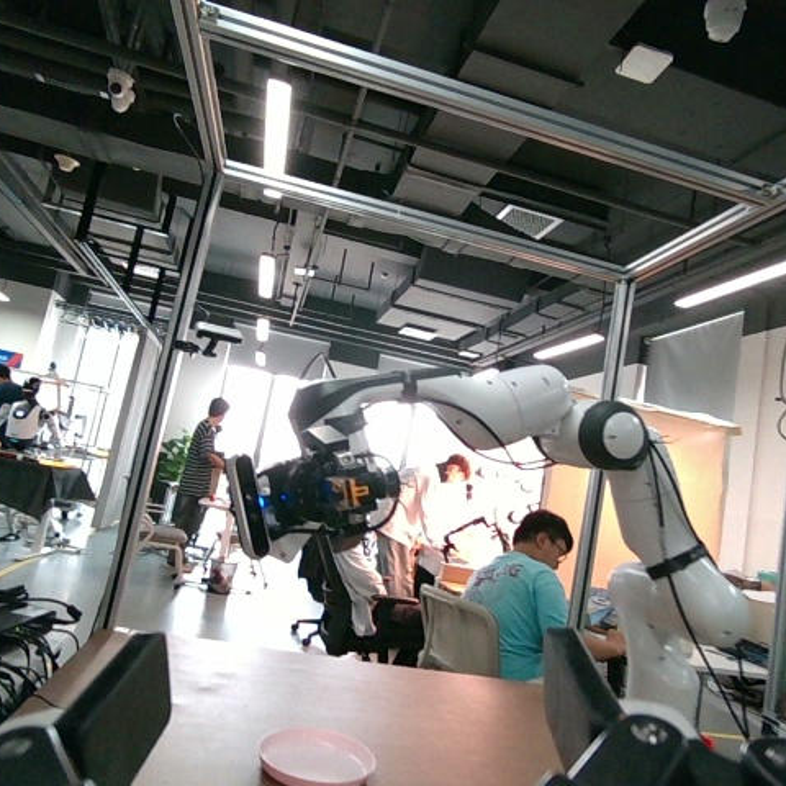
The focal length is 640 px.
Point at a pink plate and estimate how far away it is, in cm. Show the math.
Pixel: (316, 757)
Opposite edges: (259, 756), (374, 756)
Size in the image = 374 - 259 = 115 px
Actual size ≈ 18.4 cm
Depth = focal length * actual size / size in the image = 640 * 18.4 / 115 = 102.4 cm
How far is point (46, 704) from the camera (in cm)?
102.4
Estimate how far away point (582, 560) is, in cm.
178.1
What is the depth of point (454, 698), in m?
1.48
